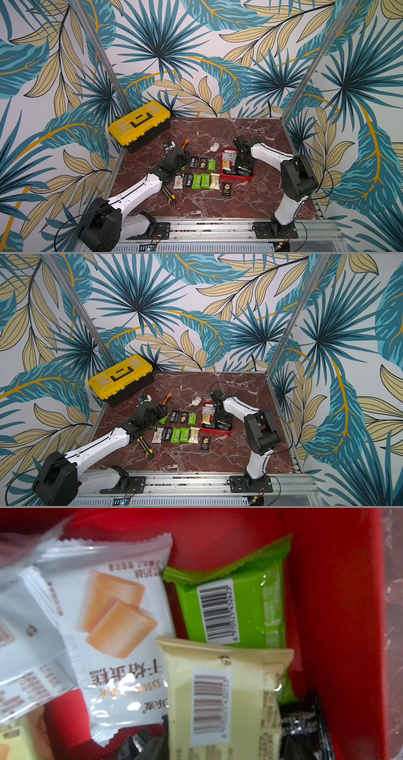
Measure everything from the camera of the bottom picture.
Question: The cream packet seen at (222, 678) vs pixel (32, 728), which is nearer the lens? Reply in plain English.
Answer: Checking the cream packet seen at (222, 678) against pixel (32, 728), the one with less depth is the cream packet seen at (222, 678).

Question: So how far is pixel (32, 728) from the cream packet seen at (222, 678), in centimeters? Reply in plain English.
Answer: Pixel (32, 728) and the cream packet seen at (222, 678) are 9.3 cm apart.

Question: Quick check: how far is pixel (238, 569) from pixel (78, 584), in centimeters? Reply in plain English.
Answer: Taking depth into account, pixel (238, 569) and pixel (78, 584) are 6.3 cm apart.

Question: distance from pixel (272, 525) to pixel (236, 647), in centimeters? Reply in plain English.
Answer: The distance from pixel (272, 525) to pixel (236, 647) is 5.5 cm.

Question: i need the depth for pixel (238, 569)
In centimeters, please. Reply in plain English.
Answer: Looking through the camera, pixel (238, 569) is about 8.4 cm away.

Question: What's the range from the camera to pixel (78, 584), in centimeters? Reply in plain English.
Answer: Pixel (78, 584) is at a depth of 8.5 cm.

Question: Does the gap between the lens and pixel (205, 634) exceed 5 cm?
Answer: yes

